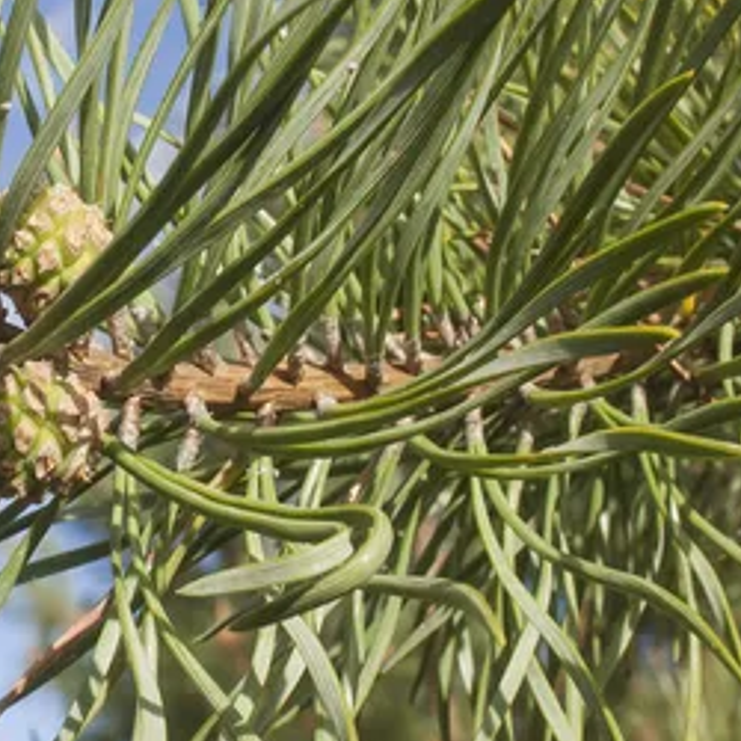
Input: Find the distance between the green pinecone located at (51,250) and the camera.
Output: Roughly 229 mm.
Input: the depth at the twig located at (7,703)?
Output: Around 242 mm.
